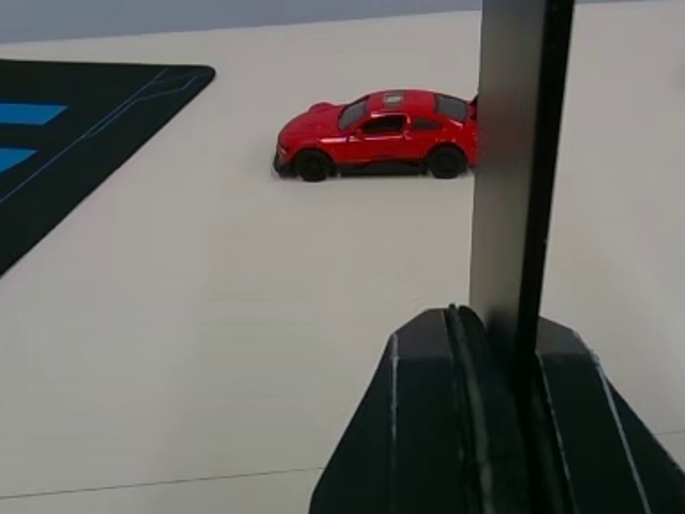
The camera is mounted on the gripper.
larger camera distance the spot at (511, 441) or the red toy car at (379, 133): The red toy car at (379, 133)
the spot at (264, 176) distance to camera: 32.6cm
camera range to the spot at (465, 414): 6.5cm
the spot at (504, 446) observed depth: 6.3cm
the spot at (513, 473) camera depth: 6.0cm
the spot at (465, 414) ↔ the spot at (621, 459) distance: 1.5cm
